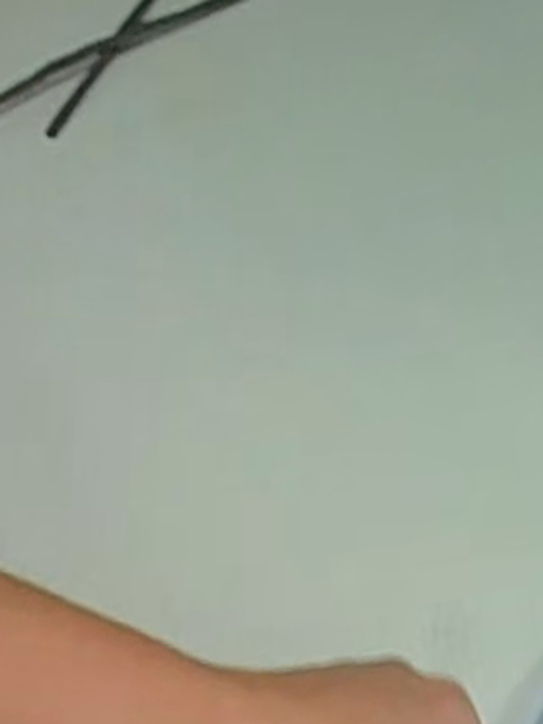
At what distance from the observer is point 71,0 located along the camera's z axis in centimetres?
108.6

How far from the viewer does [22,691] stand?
27.4 cm

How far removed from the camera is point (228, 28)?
586 mm

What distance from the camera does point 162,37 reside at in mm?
568

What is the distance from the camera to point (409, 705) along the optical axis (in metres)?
0.32

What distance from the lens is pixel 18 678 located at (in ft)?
0.90

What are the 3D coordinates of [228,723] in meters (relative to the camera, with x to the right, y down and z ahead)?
(-0.010, 0.091, 0.291)

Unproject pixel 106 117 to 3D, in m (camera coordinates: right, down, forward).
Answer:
(-0.086, -0.129, 0.597)

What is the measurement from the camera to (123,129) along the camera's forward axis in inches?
23.90

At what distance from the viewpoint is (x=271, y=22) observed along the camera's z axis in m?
0.59

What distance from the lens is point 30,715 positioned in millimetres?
274
